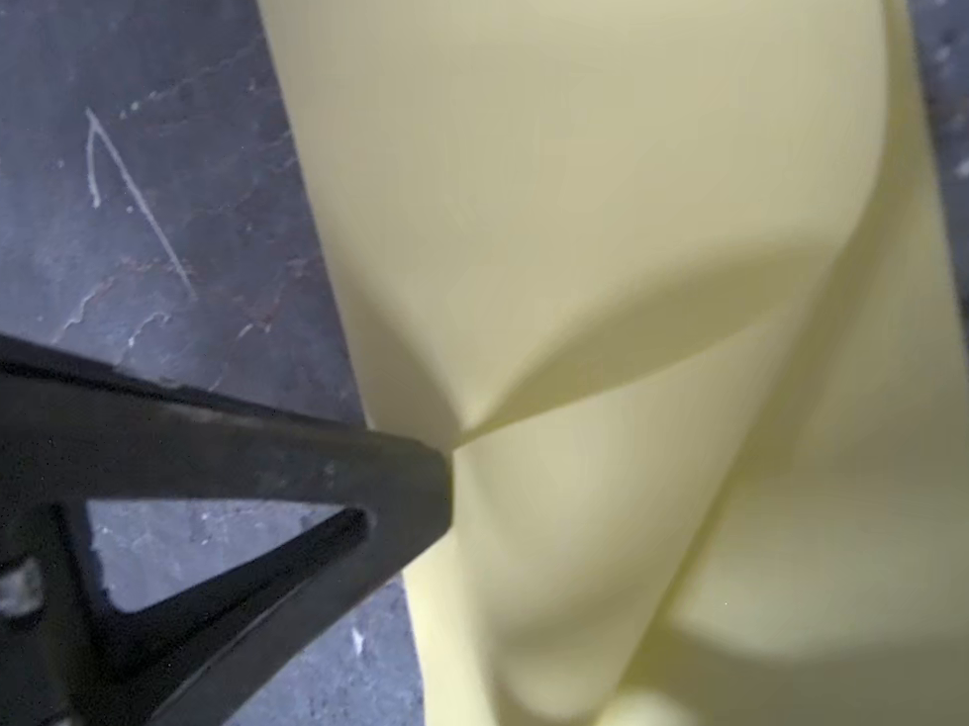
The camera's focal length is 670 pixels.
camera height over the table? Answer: ~9.0 centimeters.
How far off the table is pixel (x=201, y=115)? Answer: ~0.0 centimeters.
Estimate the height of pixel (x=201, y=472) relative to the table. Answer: ~4.4 centimeters.
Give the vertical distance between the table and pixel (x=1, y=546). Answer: ~6.6 centimeters.
